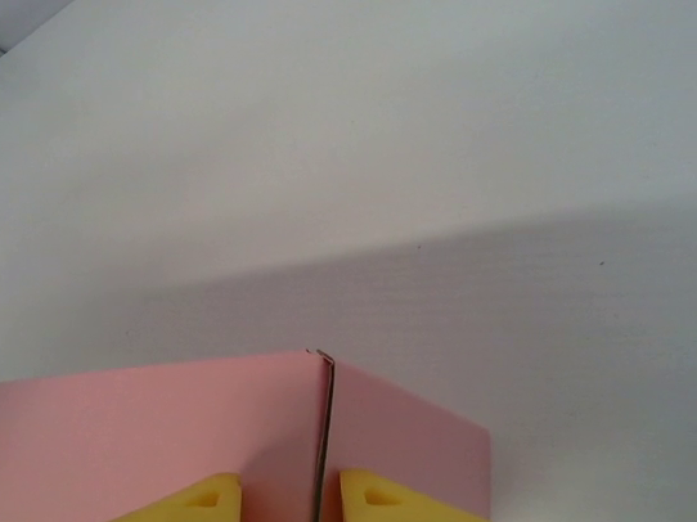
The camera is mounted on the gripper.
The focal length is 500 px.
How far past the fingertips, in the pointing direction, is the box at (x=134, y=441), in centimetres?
1.9
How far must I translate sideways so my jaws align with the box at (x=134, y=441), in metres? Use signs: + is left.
0.036
